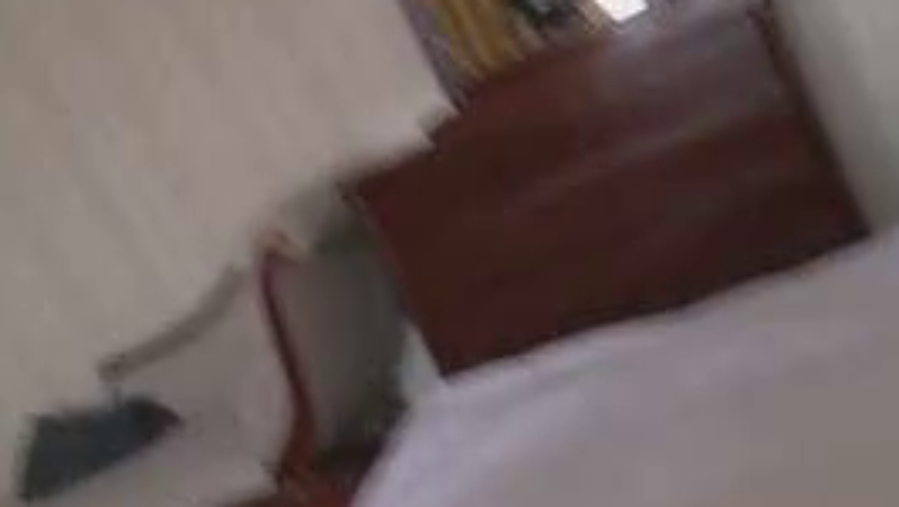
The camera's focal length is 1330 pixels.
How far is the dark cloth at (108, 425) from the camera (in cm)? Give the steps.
Actual size ≈ 41.7 cm
Endpoints: (22, 468), (155, 402)
Apparent size = √((155 - 22)² + (468 - 402)²) = 148 px
Depth = focal length · actual size / apparent size = 1330 · 41.7 / 148 = 374.7 cm
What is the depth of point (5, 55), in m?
3.822
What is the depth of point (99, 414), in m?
3.863
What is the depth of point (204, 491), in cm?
327.6
